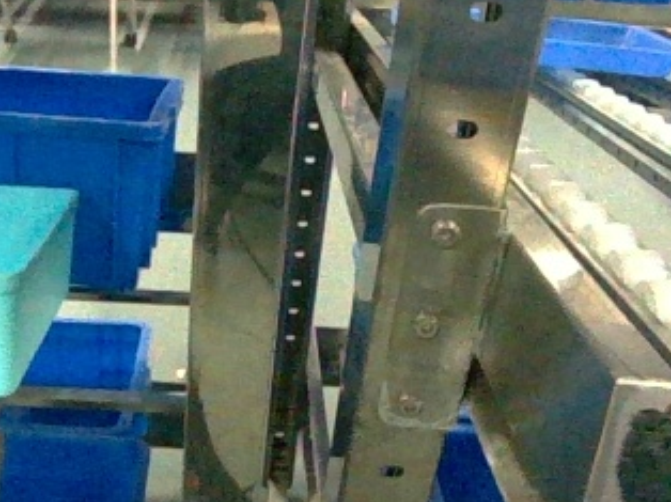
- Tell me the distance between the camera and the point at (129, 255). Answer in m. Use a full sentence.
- From the lens, the point at (129, 255) is about 0.859 meters away.
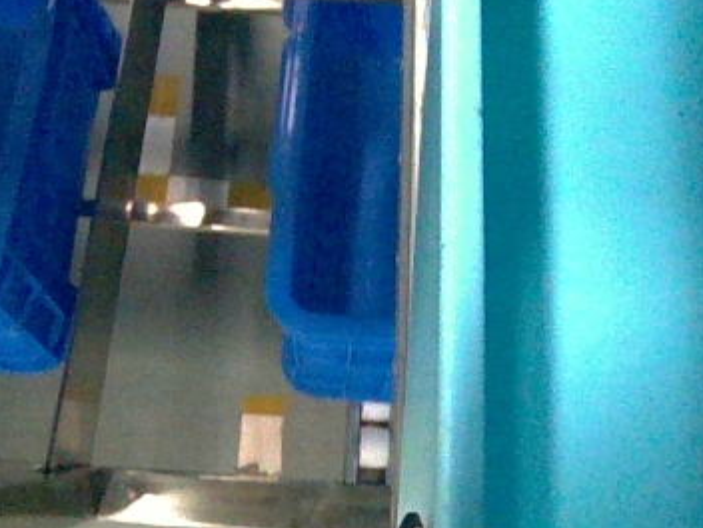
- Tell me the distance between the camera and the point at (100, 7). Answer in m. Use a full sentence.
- From the lens, the point at (100, 7) is about 0.643 meters away.
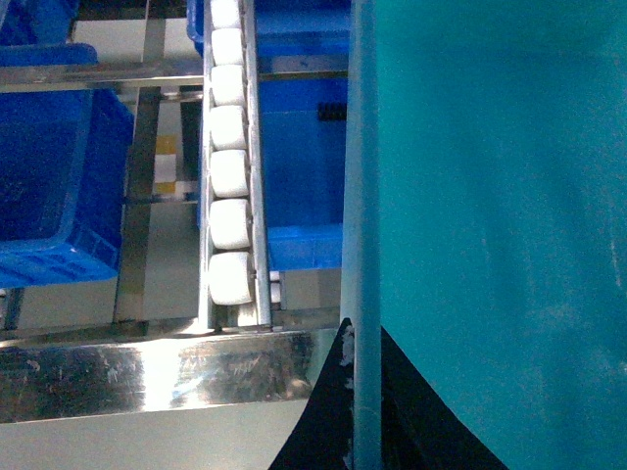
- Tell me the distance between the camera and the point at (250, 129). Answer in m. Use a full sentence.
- From the lens, the point at (250, 129) is about 0.274 meters away.
